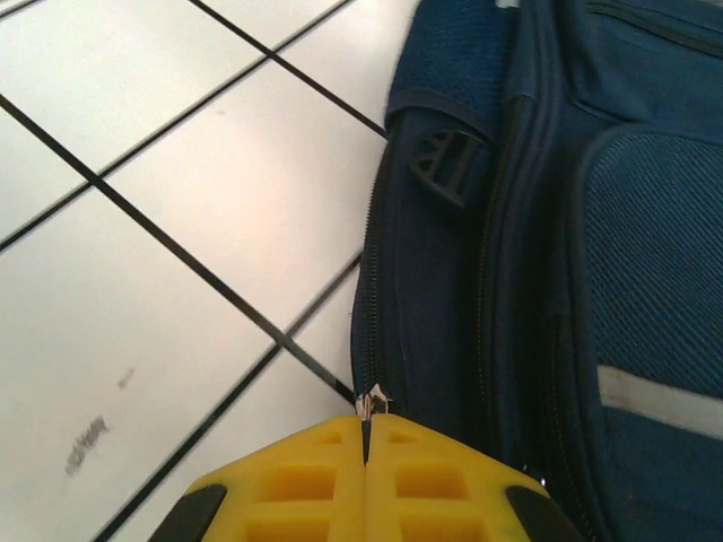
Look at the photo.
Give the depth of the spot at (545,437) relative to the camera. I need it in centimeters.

I'd estimate 13.1 centimeters.

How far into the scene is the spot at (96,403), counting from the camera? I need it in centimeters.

That's 14.1 centimeters.

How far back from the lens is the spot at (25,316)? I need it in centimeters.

Around 15.0 centimeters.

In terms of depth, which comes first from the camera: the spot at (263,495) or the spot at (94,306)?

Going with the spot at (263,495).

